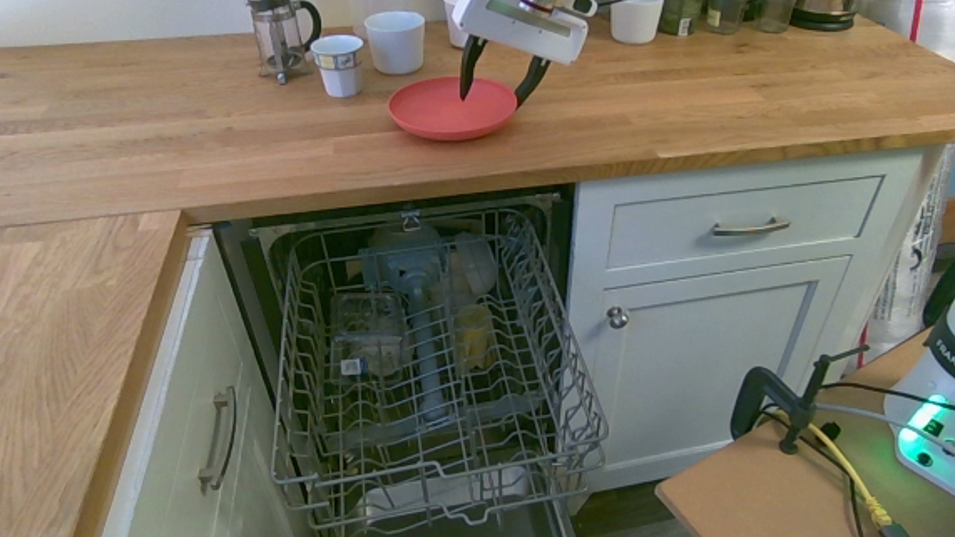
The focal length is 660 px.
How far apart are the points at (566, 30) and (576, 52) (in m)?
0.038
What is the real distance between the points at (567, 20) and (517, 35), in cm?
7.7
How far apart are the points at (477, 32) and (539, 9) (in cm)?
9.1
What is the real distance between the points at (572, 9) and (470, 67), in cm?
16.5
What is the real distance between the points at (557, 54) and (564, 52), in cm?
1.1
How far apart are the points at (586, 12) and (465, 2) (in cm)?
17.5
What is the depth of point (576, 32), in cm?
96.4
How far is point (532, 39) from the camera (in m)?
0.949
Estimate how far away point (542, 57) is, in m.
0.981
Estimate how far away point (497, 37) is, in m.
0.931
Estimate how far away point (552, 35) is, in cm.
95.6
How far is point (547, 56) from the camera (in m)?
0.975
